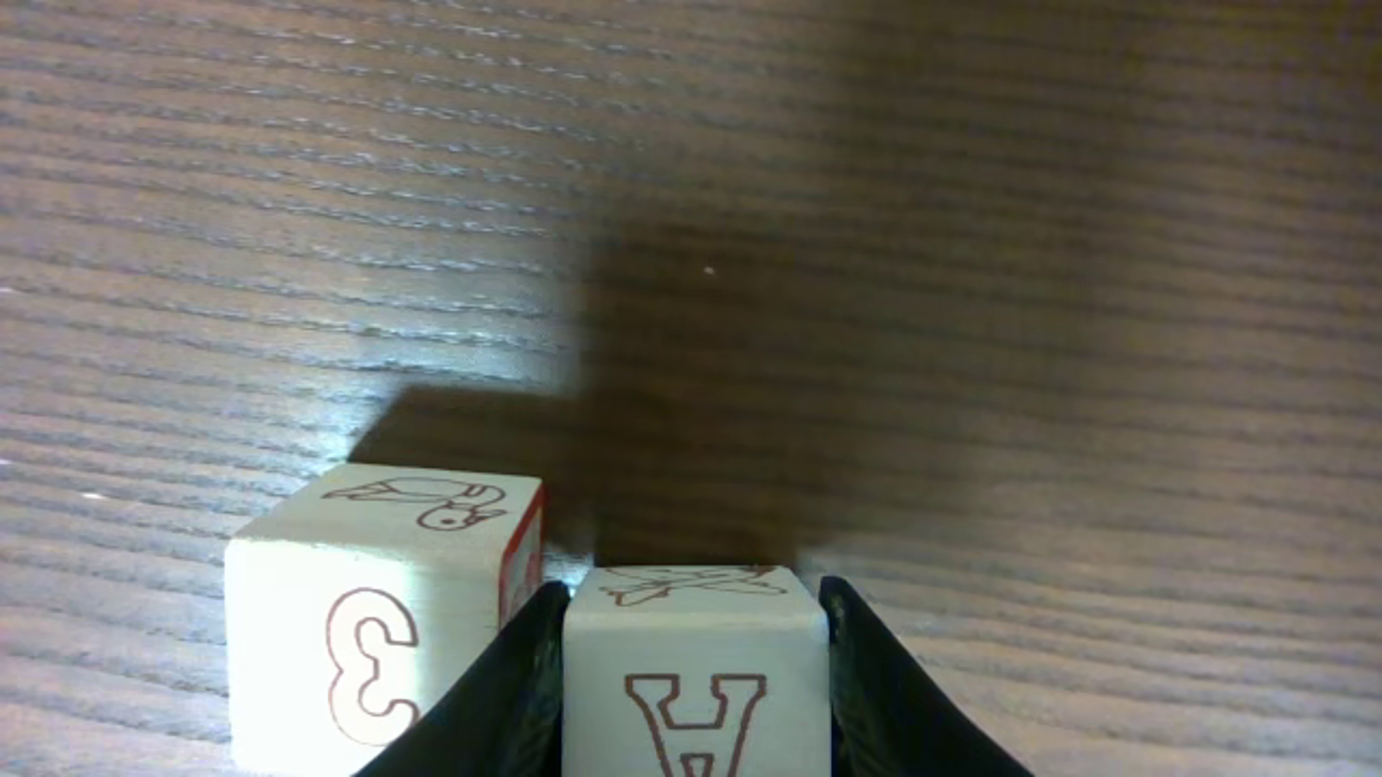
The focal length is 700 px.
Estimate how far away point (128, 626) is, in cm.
11.0
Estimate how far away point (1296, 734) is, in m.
0.118
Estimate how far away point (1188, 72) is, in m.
0.097
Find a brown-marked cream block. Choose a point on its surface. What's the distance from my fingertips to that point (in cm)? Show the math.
Where the fingertips would meet: at (683, 642), depth ≈ 9.5 cm
Brown-marked cream block: at (381, 575), depth ≈ 7.6 cm
Forward = object depth − fingertip depth = 7.6 − 9.5 = -1.9 cm
Right of the fingertips ≈ -3.3 cm
Down from the fingertips ≈ -1.4 cm
Straight-line distance = √(forward² + right² + down²) = √((-1.9)² + (-3.3)² + (-1.4)²) = 4.1 cm
